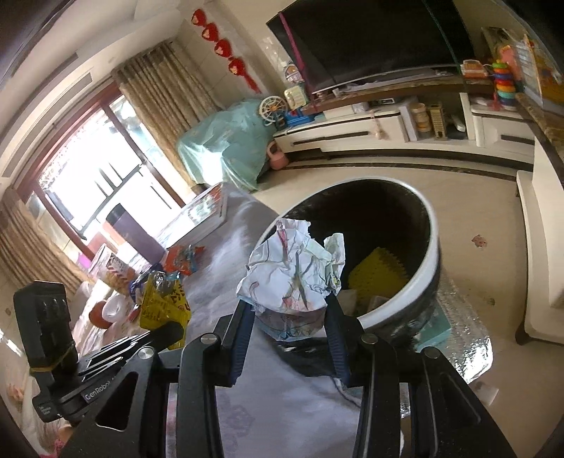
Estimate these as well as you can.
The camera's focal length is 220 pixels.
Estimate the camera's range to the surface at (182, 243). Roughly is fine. ~44 cm
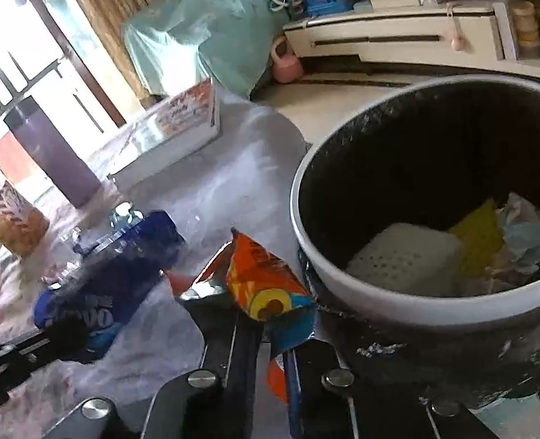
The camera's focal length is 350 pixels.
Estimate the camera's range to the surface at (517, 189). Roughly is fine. ~23 cm
